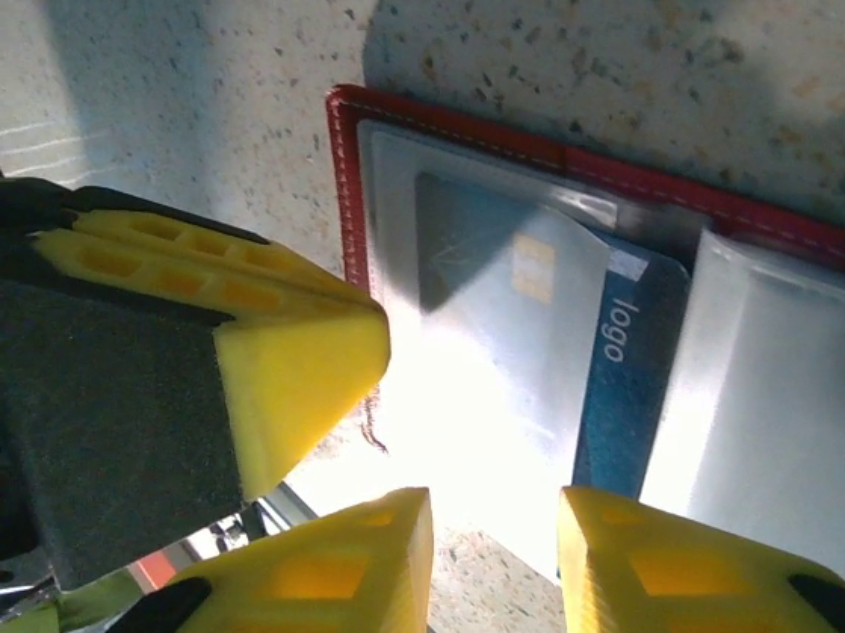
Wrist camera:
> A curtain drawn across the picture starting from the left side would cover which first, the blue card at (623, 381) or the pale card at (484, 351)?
the pale card
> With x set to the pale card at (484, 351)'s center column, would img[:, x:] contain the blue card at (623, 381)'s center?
yes
